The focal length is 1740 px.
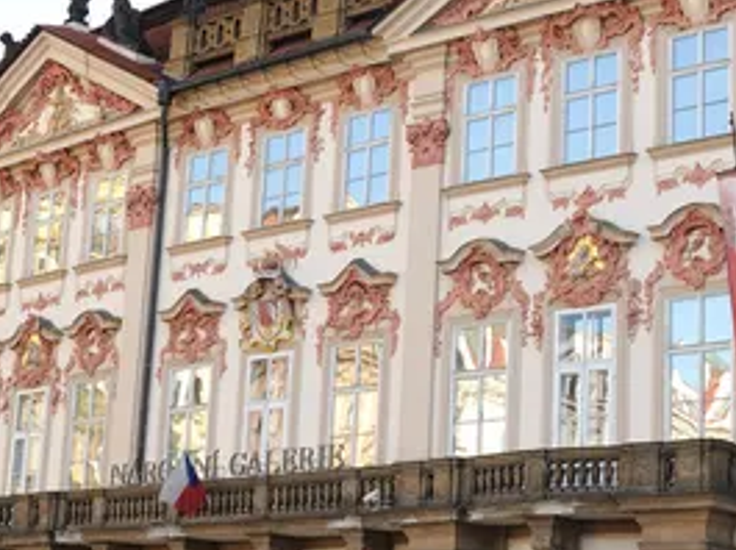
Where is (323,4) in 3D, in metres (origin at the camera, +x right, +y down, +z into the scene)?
(-0.81, -4.98, 32.14)

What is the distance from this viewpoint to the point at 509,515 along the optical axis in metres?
25.4

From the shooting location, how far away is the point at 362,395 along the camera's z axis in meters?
29.7

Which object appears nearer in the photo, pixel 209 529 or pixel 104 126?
pixel 209 529

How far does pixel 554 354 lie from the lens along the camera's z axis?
26960 millimetres

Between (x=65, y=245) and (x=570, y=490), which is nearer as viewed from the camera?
(x=570, y=490)

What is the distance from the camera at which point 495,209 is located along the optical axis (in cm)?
2842

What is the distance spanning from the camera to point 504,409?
27.4 m

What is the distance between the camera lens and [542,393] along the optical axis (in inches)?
1060

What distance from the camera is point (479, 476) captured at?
85.7ft

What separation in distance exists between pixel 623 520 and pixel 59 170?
54.6 ft

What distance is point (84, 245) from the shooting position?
35.7m

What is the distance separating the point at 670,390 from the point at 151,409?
11391mm

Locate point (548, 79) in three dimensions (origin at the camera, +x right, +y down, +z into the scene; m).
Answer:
(2.94, -3.20, 28.29)

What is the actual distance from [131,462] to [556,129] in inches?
418

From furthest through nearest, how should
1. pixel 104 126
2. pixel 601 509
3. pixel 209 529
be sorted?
pixel 104 126 > pixel 209 529 > pixel 601 509

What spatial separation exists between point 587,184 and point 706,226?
96.3 inches

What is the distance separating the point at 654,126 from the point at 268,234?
27.5 ft

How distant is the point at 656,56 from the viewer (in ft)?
88.2

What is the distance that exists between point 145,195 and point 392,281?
23.1ft

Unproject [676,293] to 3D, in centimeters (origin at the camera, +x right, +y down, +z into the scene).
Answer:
(460, 27, 2574)

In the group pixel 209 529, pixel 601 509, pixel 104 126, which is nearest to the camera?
pixel 601 509

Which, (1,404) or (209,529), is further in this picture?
(1,404)
